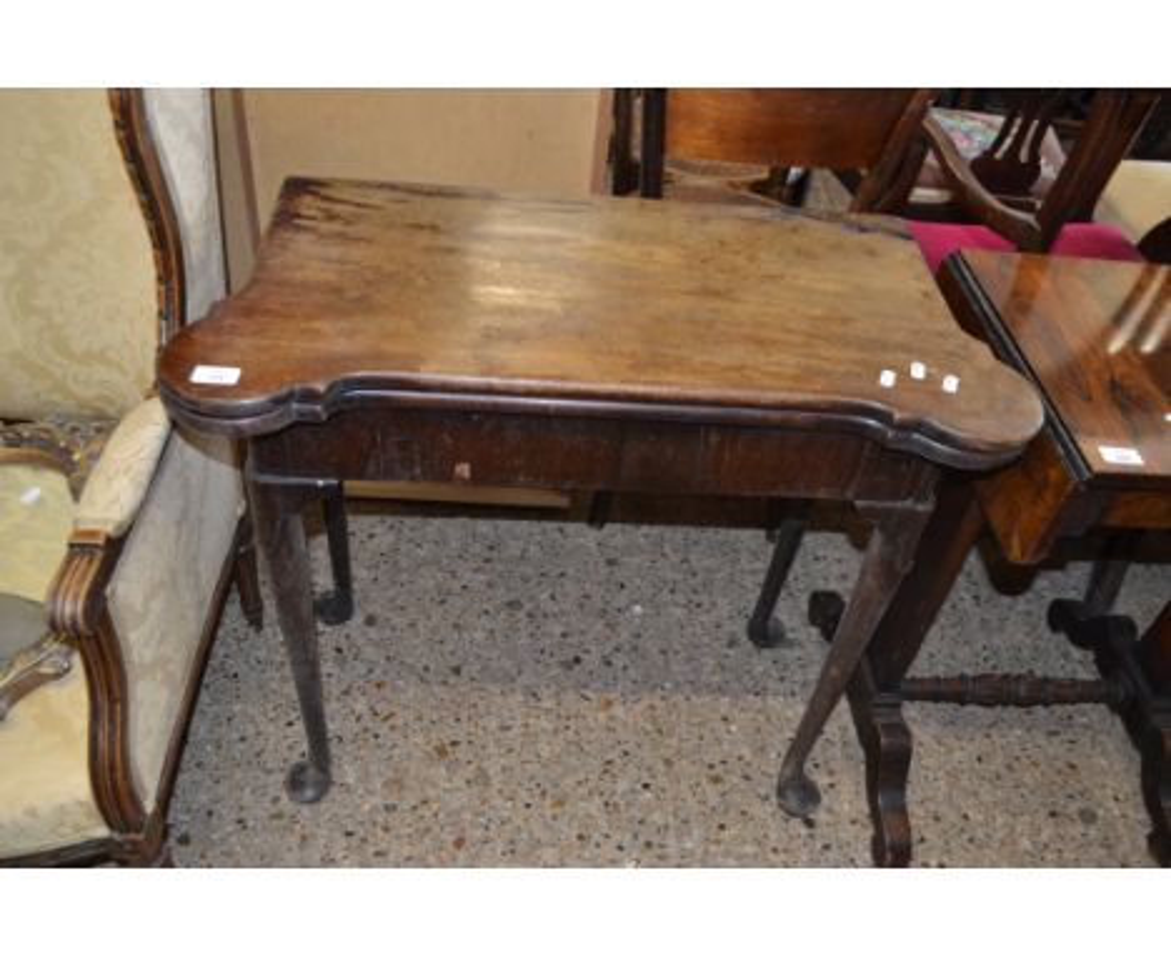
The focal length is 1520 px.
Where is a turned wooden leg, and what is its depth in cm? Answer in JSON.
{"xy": [294, 621], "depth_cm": 168.8}
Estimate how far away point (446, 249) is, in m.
1.615
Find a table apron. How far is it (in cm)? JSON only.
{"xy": [586, 454], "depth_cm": 150.0}
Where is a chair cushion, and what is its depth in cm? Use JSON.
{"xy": [992, 241], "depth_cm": 232.5}
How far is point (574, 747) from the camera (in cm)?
201.2
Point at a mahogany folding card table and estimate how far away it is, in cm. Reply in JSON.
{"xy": [589, 374], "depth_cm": 144.6}
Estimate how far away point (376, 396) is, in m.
1.432
